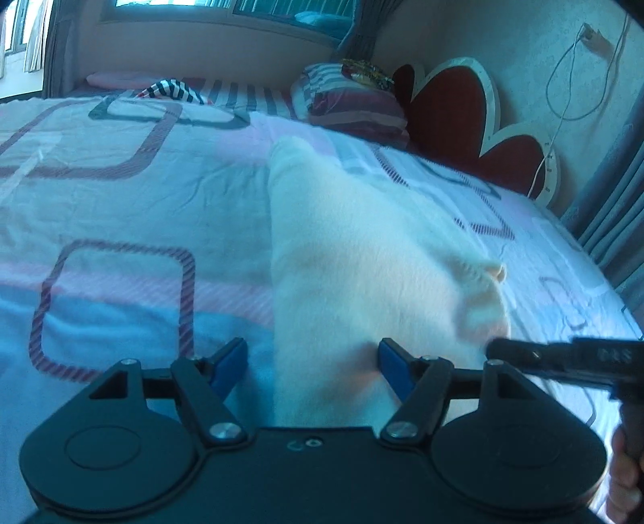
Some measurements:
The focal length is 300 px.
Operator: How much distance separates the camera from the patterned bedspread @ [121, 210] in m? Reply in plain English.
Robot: The distance from the camera to the patterned bedspread @ [121, 210] is 0.205 meters.
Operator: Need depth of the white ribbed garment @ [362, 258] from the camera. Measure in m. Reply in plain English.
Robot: From the lens, the white ribbed garment @ [362, 258] is about 0.179 meters away.
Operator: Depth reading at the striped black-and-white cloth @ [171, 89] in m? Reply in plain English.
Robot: The striped black-and-white cloth @ [171, 89] sits 0.713 meters from the camera.
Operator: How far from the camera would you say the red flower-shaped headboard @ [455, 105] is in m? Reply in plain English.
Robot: The range from the camera to the red flower-shaped headboard @ [455, 105] is 1.186 meters.
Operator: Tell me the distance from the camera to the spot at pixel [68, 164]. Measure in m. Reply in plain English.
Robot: Looking through the camera, the spot at pixel [68, 164] is about 0.219 meters away.
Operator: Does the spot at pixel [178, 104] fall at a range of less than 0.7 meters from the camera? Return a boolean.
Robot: True
